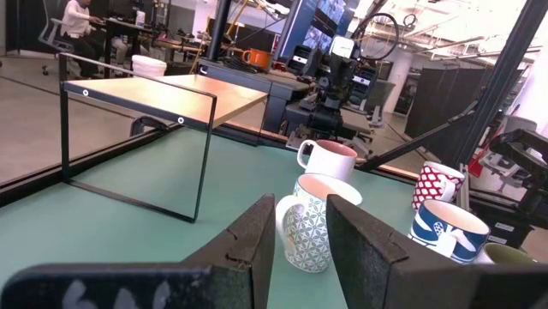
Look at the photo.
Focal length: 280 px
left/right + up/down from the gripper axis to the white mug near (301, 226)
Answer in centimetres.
Right by 1.9 centimetres, down by 13.4 centimetres.
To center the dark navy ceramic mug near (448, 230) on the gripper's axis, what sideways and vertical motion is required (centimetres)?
Right by 19.9 centimetres, down by 14.3 centimetres.
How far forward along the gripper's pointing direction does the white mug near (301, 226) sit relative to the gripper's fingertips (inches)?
~7.3 inches.
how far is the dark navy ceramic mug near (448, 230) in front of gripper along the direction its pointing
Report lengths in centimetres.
~18.9 centimetres.
